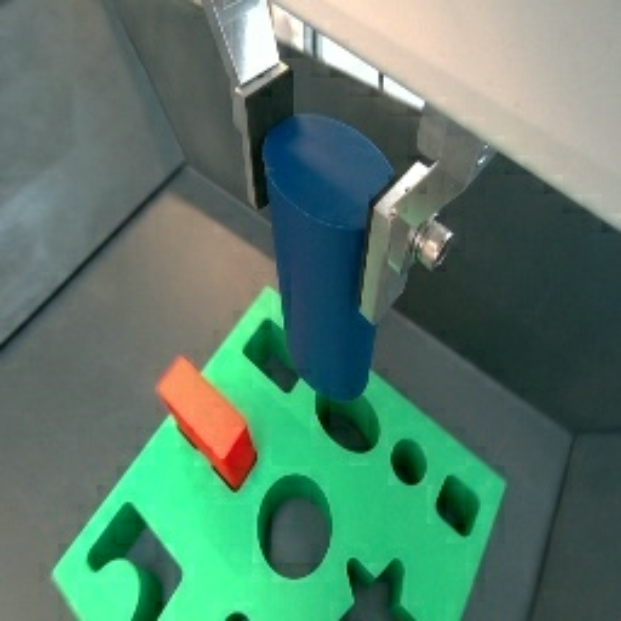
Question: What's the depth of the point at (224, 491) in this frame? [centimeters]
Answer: It's about 27.7 cm away.

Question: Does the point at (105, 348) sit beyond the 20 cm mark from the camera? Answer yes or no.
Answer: Yes.

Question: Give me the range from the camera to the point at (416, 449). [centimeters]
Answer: Depth: 29.6 cm.

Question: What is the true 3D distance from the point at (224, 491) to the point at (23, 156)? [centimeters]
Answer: ~35.6 cm

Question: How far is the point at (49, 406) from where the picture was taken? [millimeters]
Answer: It's roughly 361 mm from the lens.

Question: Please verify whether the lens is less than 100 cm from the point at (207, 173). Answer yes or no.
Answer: Yes.

